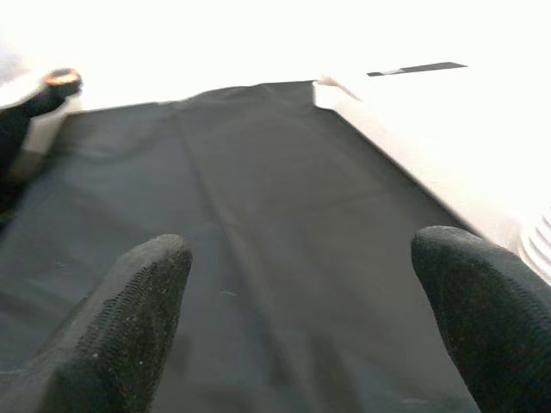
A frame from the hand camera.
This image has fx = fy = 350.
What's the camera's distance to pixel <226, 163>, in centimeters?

about 44.3 cm

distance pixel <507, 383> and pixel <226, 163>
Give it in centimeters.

about 40.2 cm

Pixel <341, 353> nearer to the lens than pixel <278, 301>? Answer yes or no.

yes

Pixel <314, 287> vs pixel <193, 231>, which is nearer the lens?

pixel <314, 287>

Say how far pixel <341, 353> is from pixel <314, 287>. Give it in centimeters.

about 5.7 cm

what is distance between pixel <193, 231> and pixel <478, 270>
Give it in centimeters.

about 28.9 cm

